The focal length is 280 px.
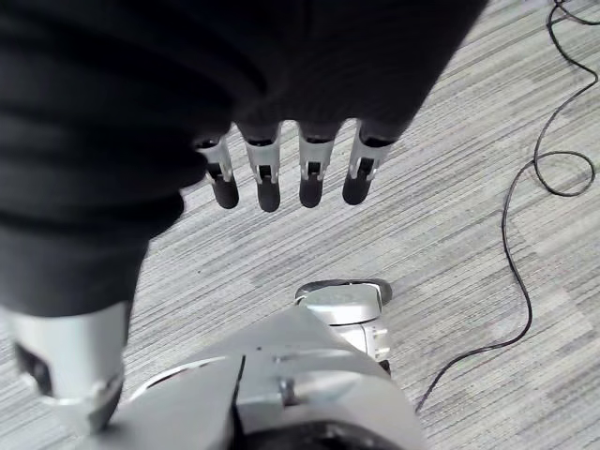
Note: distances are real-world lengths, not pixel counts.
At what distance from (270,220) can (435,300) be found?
13.92 inches

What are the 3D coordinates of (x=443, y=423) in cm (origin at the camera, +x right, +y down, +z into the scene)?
(25.3, 31.4, 47.3)

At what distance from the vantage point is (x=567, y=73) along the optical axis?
581mm

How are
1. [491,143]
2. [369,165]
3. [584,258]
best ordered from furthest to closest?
[491,143] > [584,258] > [369,165]

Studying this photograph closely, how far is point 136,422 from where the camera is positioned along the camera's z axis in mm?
76

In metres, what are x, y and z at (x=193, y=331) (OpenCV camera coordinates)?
(-0.198, 0.193, 0.571)

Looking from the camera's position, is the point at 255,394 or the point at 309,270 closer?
the point at 255,394

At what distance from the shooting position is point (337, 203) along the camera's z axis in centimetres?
59.5

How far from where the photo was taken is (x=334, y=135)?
121mm

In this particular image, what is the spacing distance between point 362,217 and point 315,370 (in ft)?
1.603

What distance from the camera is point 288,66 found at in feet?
0.211

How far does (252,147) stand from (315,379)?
0.097 metres

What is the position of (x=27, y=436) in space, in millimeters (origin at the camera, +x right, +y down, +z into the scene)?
(-547, 416, 569)

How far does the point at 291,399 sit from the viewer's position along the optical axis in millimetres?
90

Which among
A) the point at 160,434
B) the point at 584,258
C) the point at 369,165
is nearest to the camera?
the point at 160,434

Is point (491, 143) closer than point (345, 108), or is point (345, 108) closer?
point (345, 108)

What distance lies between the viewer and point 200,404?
0.088m

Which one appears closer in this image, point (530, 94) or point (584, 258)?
point (584, 258)

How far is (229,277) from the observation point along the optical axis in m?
0.589

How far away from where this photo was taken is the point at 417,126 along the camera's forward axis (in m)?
0.607

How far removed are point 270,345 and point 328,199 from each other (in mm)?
466

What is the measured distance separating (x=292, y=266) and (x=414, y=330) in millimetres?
252

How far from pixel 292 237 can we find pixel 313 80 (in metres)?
0.520
